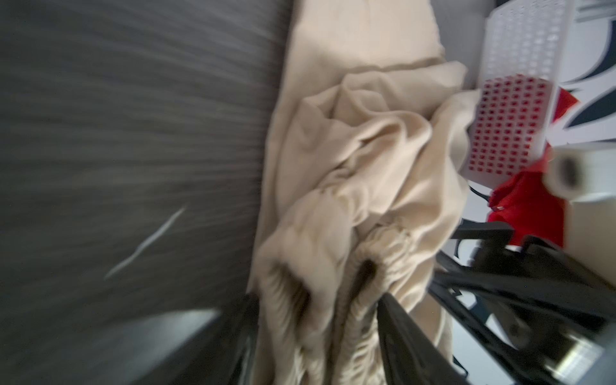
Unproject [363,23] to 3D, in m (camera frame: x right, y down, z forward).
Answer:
(0.023, -0.072, 0.102)

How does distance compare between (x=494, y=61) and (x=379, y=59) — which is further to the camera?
(x=494, y=61)

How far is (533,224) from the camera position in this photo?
0.320m

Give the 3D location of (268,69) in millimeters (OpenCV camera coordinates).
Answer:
(-17, -41, 82)

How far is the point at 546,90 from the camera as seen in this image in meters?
0.317

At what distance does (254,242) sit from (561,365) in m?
0.171

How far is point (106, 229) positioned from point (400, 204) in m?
0.115

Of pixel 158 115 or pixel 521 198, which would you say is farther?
pixel 521 198

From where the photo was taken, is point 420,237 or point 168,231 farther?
point 420,237

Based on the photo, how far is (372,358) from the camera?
10.0cm

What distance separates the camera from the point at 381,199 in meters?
0.102

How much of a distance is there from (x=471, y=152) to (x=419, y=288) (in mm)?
372

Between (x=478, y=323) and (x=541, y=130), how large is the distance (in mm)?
334

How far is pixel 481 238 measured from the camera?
190 mm

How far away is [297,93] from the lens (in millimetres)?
91

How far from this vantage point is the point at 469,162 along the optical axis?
40.1 cm

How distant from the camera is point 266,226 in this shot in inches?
3.72

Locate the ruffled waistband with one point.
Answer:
(332, 316)
